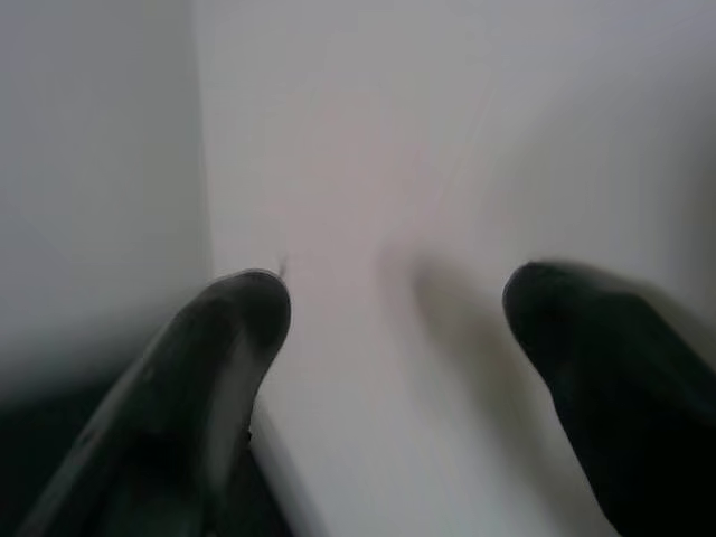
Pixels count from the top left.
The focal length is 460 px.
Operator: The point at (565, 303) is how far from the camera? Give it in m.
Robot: 0.08 m
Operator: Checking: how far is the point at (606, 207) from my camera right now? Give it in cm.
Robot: 9 cm
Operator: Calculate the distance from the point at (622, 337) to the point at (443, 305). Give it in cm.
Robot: 6 cm
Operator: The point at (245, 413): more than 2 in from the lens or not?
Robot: Yep
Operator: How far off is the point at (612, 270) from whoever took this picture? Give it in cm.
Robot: 9 cm
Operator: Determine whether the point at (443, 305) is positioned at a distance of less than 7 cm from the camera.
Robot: Nope
